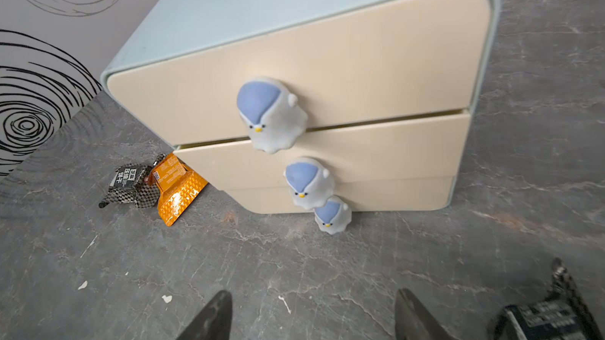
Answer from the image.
If x increases rightward in the image, is the image x of the black packet at x=553, y=332 minus the image x of the orange packet at x=178, y=180 positive or negative? -> positive
Is the black packet at x=553, y=332 closer to the image's right edge than to its left edge? -> yes
Suppose a radar at the camera lens pinged once. Would the echo off the orange packet at x=178, y=180 arrive after the echo off the black packet at x=553, y=332? -> yes
Would cropping away the left half of the photo leave the orange packet at x=178, y=180 in it? -> no
In top-left-origin pixel coordinates, is the y of the black packet at x=553, y=332 minus the y of the orange packet at x=178, y=180 negative or positive? -> positive
